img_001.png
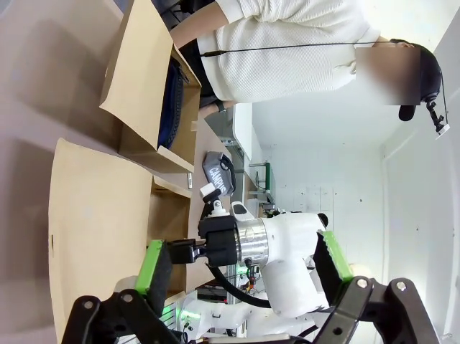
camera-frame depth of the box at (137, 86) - 338mm
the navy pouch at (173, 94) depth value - 527mm
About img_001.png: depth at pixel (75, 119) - 350mm
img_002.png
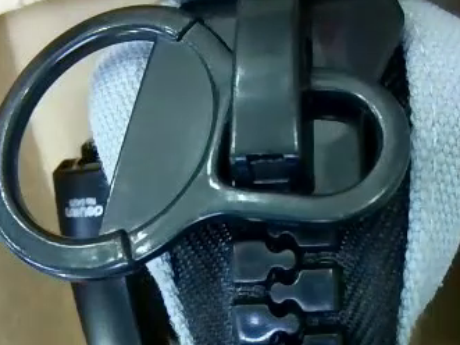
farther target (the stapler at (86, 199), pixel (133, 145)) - The stapler at (86, 199)
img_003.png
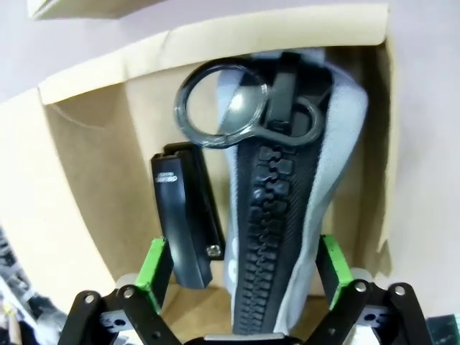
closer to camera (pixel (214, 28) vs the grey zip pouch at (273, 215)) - Pixel (214, 28)
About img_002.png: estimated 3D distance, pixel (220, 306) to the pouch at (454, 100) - 46mm
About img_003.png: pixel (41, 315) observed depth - 1511mm
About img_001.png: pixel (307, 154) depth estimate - 3697mm
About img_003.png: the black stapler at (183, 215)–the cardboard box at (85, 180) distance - 75mm
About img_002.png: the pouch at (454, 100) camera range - 70mm
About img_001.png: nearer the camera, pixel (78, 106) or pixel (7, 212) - Pixel (7, 212)
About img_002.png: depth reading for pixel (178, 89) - 75mm
